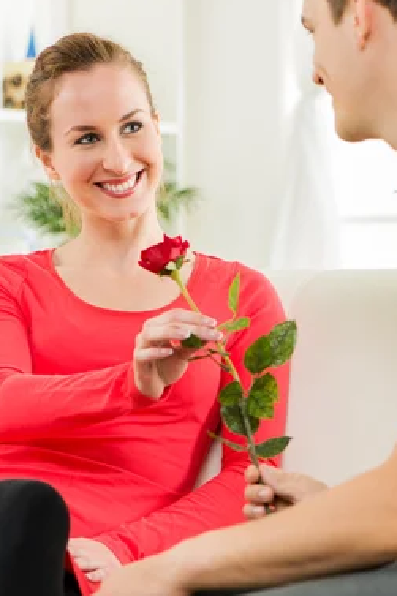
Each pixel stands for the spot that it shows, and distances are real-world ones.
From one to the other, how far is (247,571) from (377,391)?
80cm

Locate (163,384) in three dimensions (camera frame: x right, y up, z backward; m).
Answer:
(-0.05, -0.12, -2.04)

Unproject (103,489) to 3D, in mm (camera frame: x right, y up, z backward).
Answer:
(-136, -275, -2189)

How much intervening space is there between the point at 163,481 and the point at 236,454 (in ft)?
0.37

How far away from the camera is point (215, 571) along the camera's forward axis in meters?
1.48

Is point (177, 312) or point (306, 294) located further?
point (306, 294)

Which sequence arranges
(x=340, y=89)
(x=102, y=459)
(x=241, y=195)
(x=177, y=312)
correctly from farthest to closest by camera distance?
1. (x=241, y=195)
2. (x=102, y=459)
3. (x=177, y=312)
4. (x=340, y=89)

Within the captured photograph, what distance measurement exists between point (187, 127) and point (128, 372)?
10.2 ft

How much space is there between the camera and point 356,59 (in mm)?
1525

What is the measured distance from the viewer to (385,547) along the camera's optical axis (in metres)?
1.39

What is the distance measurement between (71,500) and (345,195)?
263 cm

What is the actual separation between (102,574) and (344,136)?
2.34ft

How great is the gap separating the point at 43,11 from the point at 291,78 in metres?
0.92

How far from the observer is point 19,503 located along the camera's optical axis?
1.84m

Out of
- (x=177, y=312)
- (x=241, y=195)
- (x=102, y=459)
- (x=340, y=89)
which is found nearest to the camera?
(x=340, y=89)

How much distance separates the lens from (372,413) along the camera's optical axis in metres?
2.22

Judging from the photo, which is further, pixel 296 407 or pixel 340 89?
pixel 296 407

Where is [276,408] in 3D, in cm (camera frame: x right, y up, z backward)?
(11, -16, -222)

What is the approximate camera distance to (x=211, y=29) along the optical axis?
16.4 feet

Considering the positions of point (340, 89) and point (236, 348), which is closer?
point (340, 89)

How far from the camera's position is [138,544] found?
2.10 m

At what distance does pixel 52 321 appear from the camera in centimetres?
235

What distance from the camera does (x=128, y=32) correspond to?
5.06 metres
